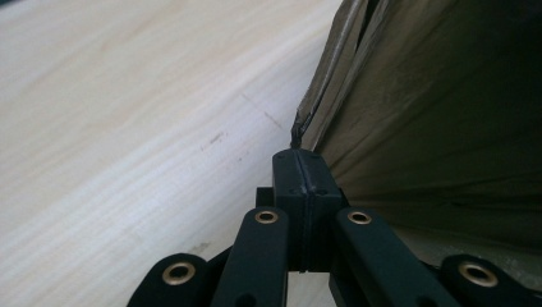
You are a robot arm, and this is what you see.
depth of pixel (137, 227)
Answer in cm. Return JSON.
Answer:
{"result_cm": 18.4}
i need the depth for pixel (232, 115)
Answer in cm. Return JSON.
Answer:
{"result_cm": 22.4}
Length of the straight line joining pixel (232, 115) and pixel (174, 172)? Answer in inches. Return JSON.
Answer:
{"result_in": 2.5}
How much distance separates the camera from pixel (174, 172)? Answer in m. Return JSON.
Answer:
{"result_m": 0.202}
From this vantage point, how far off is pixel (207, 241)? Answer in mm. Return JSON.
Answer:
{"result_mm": 181}
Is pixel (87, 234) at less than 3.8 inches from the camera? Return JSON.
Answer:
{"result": false}
